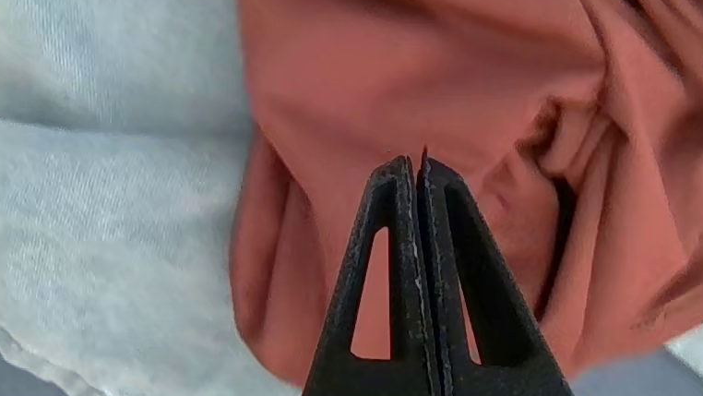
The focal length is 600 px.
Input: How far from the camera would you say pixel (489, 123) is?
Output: About 0.186 metres
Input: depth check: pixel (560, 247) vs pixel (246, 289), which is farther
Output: Pixel (560, 247)
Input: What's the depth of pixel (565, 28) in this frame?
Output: About 0.187 metres
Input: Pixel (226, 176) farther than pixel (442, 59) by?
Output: About 0.039 metres
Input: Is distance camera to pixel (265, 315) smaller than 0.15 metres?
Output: No
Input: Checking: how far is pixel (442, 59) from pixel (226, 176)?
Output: About 0.092 metres
